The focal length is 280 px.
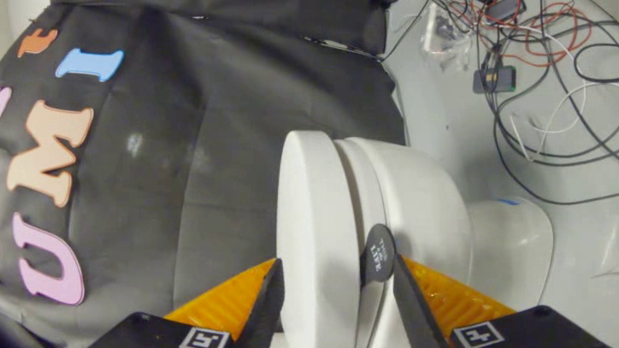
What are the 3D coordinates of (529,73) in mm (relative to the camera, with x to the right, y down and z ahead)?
(388, -200, 353)

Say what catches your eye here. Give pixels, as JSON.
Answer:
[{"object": "small dark oval tag", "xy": [377, 254]}]

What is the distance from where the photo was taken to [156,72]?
83.7 cm

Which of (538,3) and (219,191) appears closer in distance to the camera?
(538,3)

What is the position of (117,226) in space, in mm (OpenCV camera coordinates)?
(-552, 179, 651)

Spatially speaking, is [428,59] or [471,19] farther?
[428,59]

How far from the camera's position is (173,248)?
2.267ft

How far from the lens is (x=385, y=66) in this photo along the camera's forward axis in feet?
3.41

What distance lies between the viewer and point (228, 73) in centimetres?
90.5

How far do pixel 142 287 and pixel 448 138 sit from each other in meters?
0.93

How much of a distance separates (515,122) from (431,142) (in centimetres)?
29.2

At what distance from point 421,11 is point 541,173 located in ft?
2.40

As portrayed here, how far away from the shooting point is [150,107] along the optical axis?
2.604 ft

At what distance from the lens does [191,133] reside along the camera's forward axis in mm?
815

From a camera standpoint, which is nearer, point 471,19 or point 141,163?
point 471,19

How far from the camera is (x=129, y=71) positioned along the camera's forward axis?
80.0 cm

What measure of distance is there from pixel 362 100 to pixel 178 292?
0.94m

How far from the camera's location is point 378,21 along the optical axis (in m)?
1.00
